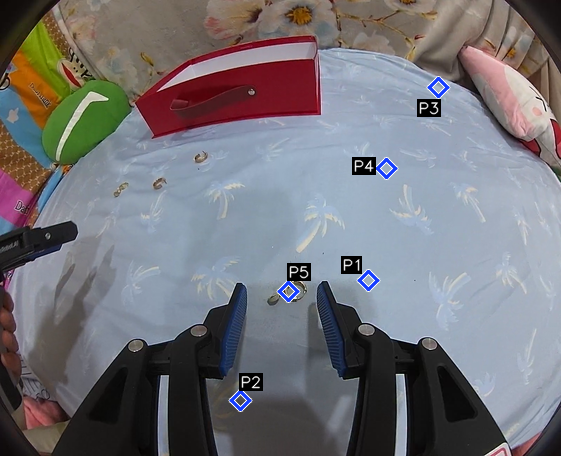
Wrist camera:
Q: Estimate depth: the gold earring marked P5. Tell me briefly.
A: Somewhere near 5.8 inches.
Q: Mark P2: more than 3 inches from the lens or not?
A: yes
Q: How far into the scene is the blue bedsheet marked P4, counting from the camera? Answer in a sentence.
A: I'd say 8.1 inches.
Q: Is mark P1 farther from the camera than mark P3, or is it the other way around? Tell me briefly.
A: Looks like mark P3.
